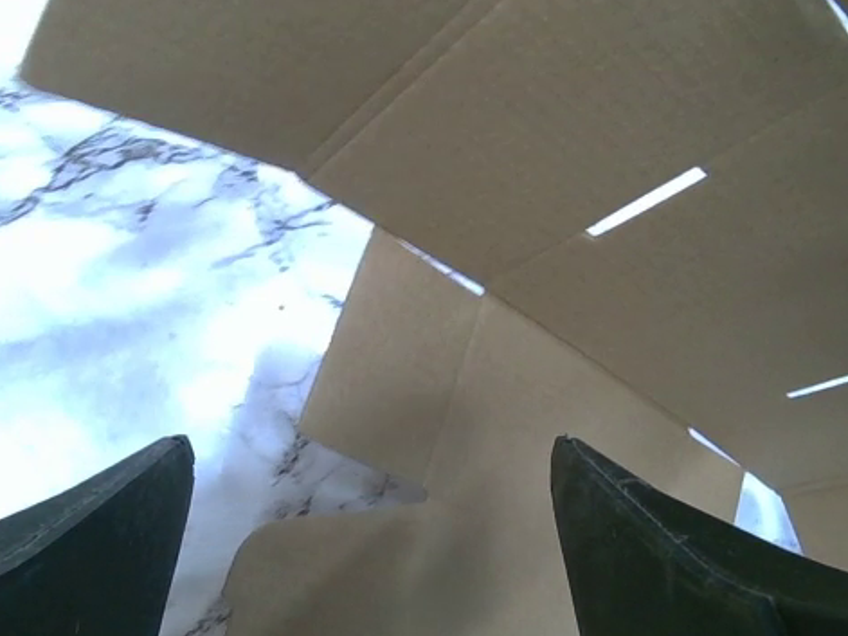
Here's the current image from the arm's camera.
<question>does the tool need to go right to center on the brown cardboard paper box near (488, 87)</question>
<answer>Yes.</answer>
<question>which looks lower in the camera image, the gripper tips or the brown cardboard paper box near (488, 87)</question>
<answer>The gripper tips.</answer>
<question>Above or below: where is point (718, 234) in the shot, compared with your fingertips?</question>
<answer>Above.</answer>
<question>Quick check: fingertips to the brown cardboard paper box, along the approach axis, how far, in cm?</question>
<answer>4.6 cm.</answer>
